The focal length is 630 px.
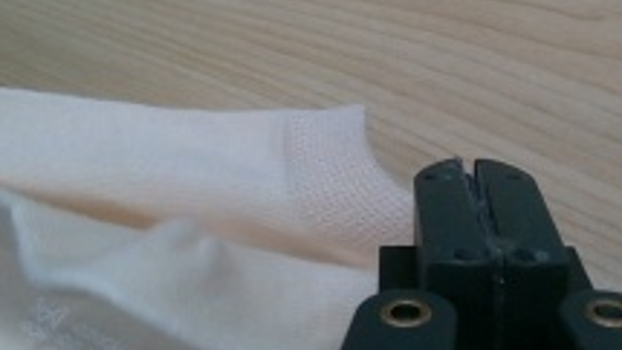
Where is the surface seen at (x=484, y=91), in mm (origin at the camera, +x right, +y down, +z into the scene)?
(54, -26, 190)

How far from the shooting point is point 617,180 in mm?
157

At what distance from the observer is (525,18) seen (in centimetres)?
20.3

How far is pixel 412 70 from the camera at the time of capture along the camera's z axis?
0.675 ft

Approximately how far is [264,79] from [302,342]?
0.362 ft

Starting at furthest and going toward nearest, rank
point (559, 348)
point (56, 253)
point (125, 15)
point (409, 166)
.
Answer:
point (125, 15)
point (409, 166)
point (56, 253)
point (559, 348)

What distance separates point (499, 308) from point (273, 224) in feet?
0.325

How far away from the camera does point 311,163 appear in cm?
17.5

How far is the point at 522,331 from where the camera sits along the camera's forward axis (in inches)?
2.99

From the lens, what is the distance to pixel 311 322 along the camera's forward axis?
0.491ft

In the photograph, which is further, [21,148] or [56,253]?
[21,148]

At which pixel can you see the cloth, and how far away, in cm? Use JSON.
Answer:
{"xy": [125, 224], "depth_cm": 17.9}

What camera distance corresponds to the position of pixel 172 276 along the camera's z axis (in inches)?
6.28

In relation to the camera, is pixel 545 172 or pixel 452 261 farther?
pixel 545 172

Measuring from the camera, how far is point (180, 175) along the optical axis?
0.177m

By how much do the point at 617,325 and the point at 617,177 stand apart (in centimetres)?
10.3

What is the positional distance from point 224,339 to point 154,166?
0.181ft

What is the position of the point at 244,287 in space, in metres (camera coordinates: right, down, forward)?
(-0.016, 0.029, 0.164)
